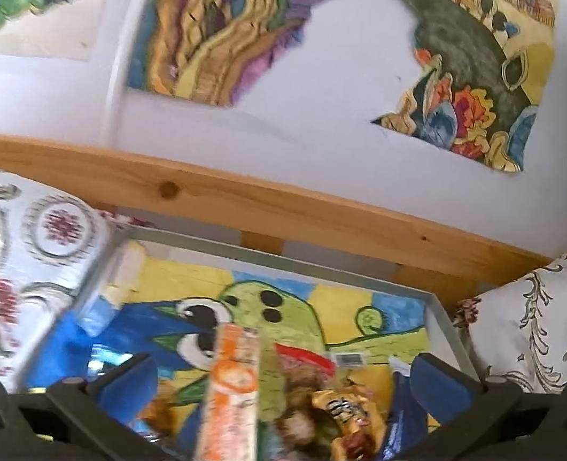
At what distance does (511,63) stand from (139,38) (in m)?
0.471

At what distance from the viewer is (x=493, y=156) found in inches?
19.11

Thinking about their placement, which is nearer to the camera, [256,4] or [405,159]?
[256,4]

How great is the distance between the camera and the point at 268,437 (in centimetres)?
23.9

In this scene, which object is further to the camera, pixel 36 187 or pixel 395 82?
pixel 395 82

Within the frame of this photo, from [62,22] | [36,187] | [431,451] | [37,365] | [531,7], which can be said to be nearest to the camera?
[431,451]

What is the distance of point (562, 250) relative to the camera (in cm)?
54.9

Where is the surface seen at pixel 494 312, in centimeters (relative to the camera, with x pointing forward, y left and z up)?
(37.7, -22.7, -8.4)

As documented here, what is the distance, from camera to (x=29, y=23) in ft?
1.186

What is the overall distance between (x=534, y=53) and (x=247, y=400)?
0.556 metres

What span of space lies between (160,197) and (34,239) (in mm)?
145

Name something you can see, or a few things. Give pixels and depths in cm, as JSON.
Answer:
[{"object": "shallow grey tray", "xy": [447, 328], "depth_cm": 39.0}, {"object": "wooden rail", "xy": [228, 198], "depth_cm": 39.9}, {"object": "dark blue bar", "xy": [402, 419], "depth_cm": 26.5}, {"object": "gold wrapper", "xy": [348, 416], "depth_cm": 26.0}, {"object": "orange-white packet", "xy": [231, 397], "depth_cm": 24.7}]

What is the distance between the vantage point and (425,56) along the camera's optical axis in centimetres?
43.4

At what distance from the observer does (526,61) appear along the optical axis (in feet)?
1.437

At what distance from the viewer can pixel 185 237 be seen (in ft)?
1.299

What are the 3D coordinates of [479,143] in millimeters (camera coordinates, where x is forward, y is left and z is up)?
(478, -262, 121)

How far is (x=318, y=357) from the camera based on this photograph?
12.95 inches

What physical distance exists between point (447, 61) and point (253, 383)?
43.1 centimetres
